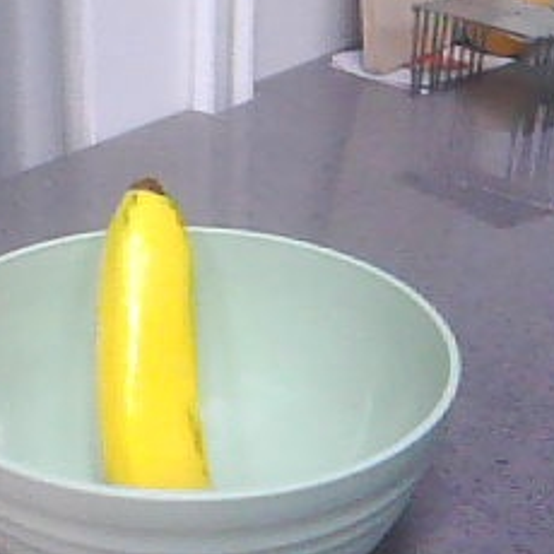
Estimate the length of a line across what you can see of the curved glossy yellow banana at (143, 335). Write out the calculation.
Physical size ≈ 3.9 cm
Edge pixels: (96, 339), (194, 331)
Size in pixels = √((194 − 96)² + (339 − 331)²) = 98 px
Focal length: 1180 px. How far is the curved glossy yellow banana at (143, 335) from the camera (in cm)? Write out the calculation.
Depth = focal length × physical size ÷ size in pixels = 1180 × 3.9 ÷ 98 = 47.0 cm
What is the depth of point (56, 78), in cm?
82.3
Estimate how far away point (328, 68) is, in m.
1.035
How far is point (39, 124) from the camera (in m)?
0.829
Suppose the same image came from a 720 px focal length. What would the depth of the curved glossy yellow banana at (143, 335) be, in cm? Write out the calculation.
Depth = focal length × physical size ÷ size in pixels = 720 × 3.9 ÷ 98 = 28.7 cm
